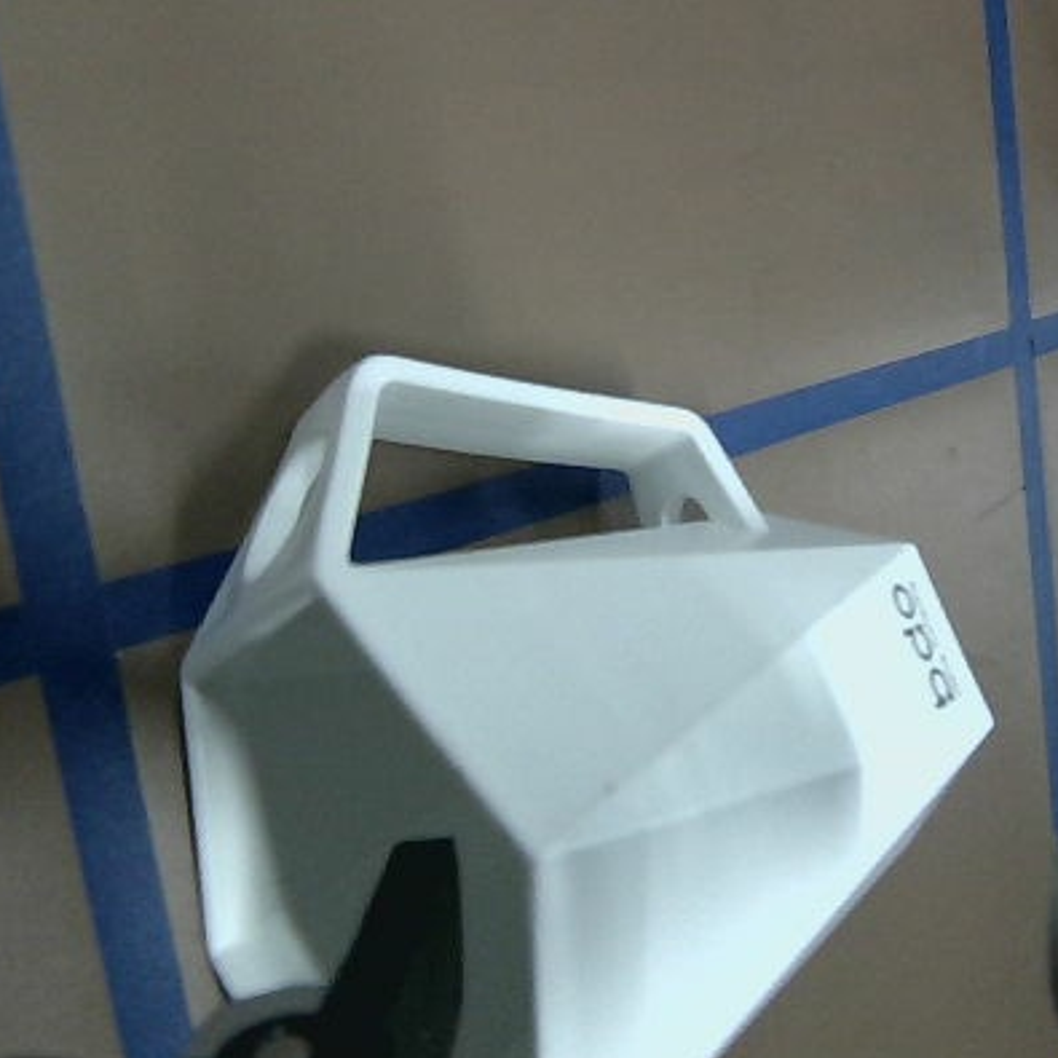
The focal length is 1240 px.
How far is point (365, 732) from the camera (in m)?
0.142
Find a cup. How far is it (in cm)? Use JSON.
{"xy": [582, 748], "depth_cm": 13.9}
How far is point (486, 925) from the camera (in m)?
0.131
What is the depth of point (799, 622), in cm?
17.7
